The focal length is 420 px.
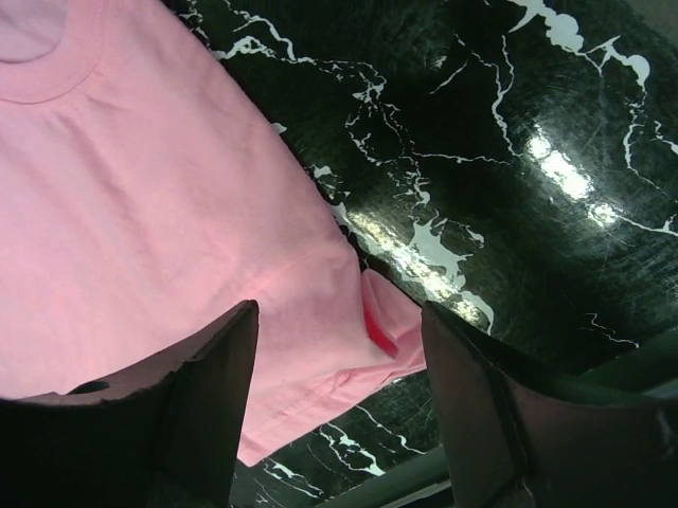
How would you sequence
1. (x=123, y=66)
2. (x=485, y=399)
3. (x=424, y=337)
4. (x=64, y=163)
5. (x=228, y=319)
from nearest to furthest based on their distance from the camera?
(x=485, y=399), (x=228, y=319), (x=424, y=337), (x=123, y=66), (x=64, y=163)

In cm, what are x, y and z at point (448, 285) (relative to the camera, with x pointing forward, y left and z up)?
(18.7, -4.7, -1.2)

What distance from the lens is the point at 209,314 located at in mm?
230

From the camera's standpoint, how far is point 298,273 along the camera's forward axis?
0.197 metres

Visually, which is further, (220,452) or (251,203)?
(251,203)

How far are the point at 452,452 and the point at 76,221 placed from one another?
0.728 ft

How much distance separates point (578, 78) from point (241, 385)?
0.486 feet

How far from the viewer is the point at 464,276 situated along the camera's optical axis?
0.183m

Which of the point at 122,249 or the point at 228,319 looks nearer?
the point at 228,319

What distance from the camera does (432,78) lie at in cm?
14.9

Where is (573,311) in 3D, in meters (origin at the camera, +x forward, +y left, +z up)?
(0.177, -0.099, -0.023)

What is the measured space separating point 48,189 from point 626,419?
26.4 centimetres

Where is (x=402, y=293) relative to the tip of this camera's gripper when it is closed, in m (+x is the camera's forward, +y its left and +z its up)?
(0.045, -0.029, 0.003)

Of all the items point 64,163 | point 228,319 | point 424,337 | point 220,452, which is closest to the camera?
point 220,452

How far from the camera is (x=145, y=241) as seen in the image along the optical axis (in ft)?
0.717

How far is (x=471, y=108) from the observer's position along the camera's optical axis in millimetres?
150

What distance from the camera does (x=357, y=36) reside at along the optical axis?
149mm

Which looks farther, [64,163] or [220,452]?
[64,163]

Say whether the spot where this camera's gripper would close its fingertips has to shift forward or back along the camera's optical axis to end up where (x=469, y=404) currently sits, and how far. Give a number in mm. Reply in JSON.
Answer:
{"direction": "back", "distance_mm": 54}

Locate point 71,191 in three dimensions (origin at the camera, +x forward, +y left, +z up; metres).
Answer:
(0.216, 0.143, 0.036)

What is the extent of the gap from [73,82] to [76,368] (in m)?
0.204

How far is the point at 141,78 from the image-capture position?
177 mm

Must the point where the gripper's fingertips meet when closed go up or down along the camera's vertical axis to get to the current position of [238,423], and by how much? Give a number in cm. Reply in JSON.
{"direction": "down", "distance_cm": 3.0}

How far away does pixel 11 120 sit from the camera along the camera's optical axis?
0.205 m

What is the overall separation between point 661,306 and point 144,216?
9.37 inches

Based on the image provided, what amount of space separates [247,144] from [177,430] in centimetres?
12.9

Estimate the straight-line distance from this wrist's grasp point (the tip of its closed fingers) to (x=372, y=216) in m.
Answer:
0.051
